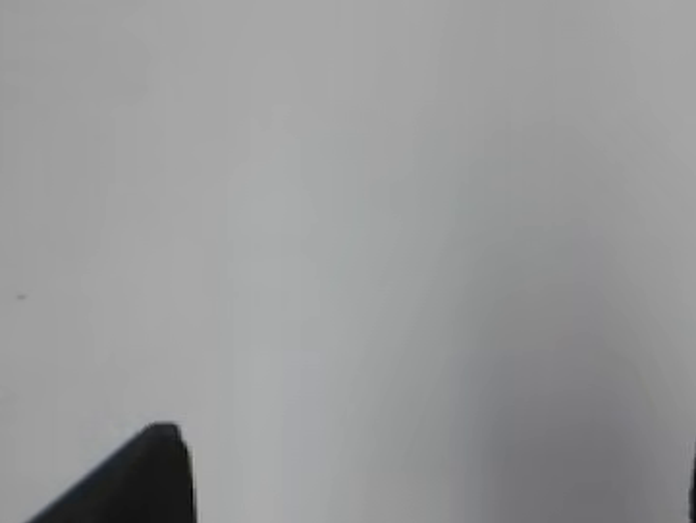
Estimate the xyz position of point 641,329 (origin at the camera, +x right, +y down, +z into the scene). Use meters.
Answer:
(0.096, 0.022, 0.303)

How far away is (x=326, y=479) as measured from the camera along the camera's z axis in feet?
0.972

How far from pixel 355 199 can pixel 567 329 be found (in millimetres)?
86

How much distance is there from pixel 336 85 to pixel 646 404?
157 mm

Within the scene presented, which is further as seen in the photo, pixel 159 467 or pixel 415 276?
pixel 415 276

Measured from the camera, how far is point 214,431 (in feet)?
1.002

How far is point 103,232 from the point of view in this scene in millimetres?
334

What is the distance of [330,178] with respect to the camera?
33.4cm

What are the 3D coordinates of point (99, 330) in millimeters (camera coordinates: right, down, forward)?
(-81, 23, 321)

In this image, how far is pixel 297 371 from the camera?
12.20 inches

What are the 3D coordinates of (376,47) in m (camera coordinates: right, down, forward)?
(0.011, -0.079, 0.352)

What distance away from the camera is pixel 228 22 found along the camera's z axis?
0.362m

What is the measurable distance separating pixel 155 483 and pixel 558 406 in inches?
8.32

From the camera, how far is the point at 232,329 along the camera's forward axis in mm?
317

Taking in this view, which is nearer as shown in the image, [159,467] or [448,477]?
[159,467]

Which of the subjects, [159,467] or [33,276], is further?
[33,276]

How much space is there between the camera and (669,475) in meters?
0.286

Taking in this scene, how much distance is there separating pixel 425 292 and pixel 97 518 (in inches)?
8.89

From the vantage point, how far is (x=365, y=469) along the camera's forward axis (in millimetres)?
296

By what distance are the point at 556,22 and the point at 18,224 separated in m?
0.204

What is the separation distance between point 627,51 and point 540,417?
0.142 m
